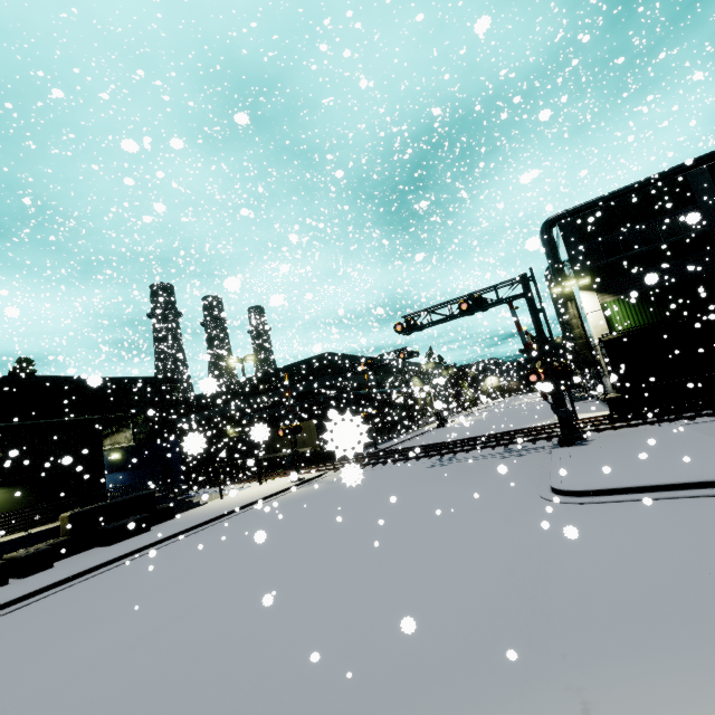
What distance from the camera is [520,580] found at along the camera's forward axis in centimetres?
668

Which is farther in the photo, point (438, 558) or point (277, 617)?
point (438, 558)

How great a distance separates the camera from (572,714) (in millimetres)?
3816

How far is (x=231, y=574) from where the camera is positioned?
1013cm

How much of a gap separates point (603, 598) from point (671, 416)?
65.1 ft

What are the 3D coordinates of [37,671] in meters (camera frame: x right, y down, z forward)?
(-6.31, 6.20, 7.05)

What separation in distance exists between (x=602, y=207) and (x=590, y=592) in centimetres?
2968

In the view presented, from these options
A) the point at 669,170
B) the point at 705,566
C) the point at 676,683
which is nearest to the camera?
the point at 676,683

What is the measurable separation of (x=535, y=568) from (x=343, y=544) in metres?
5.57

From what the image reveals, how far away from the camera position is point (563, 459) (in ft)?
47.4

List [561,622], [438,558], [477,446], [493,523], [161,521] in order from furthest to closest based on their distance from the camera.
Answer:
1. [477,446]
2. [161,521]
3. [493,523]
4. [438,558]
5. [561,622]

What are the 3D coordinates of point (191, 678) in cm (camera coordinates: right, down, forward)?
(-270, 522, 581)

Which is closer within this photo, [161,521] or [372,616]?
[372,616]

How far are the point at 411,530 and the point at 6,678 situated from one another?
369 inches

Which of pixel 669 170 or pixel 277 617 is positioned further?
pixel 669 170

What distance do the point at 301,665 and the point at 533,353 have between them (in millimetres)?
7167

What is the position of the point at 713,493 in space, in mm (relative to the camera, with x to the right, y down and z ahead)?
(8546, 3260, 8586)

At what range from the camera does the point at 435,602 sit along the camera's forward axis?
6.52m

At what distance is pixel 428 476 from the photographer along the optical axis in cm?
1822

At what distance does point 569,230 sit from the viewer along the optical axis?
27609 millimetres

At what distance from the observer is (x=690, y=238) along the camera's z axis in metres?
24.3

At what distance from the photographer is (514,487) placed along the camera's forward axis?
12.9 meters

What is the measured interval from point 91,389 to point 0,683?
25.6 meters
